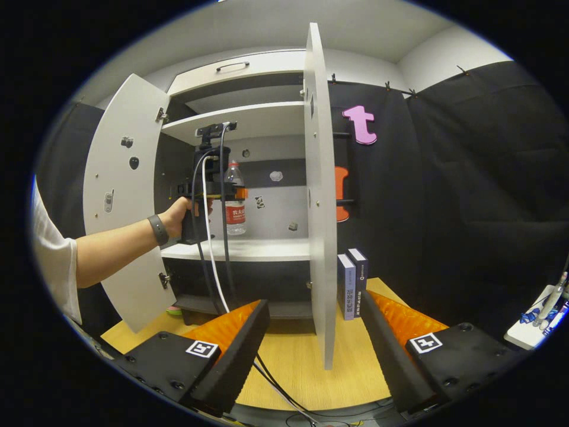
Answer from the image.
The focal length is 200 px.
- viewer distance to the point at (306, 361) (m): 0.392
- the point at (405, 182) depth from viewpoint (m): 0.862
- the point at (315, 353)/the point at (273, 290) farther from lens: point at (273, 290)
- the point at (353, 83) camera depth (m): 0.857
- depth difference (the point at (395, 290) farther than the point at (304, 256)) (m): 0.439
- spatial distance the point at (273, 290) to the point at (306, 361) (m): 0.319
- the point at (304, 256)–the point at (395, 290) distance (m): 0.861
